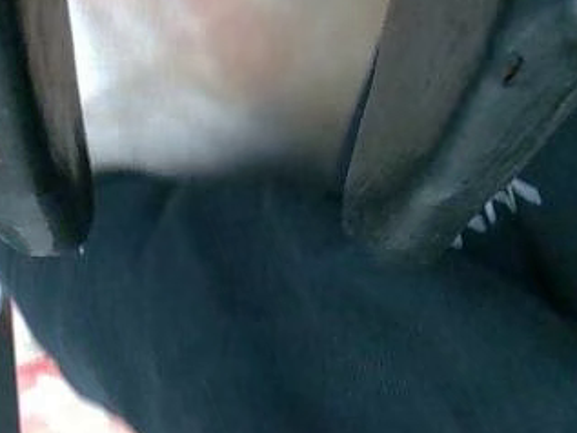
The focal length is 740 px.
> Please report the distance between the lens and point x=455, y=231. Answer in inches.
Somewhere near 3.5 in.
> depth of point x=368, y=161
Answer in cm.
Looks like 9.7 cm.
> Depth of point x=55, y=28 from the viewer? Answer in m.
Point x=55, y=28 sits about 0.073 m away.
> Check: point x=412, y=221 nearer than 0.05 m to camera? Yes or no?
no
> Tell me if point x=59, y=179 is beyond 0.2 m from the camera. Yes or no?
no
